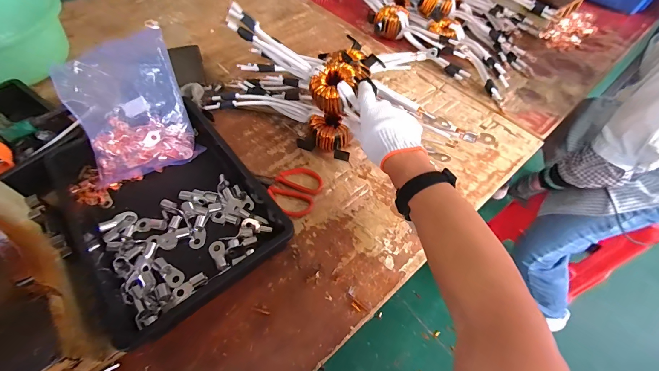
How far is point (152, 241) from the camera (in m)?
0.446
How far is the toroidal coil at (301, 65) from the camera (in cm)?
54.4
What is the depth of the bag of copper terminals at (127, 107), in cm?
50.4
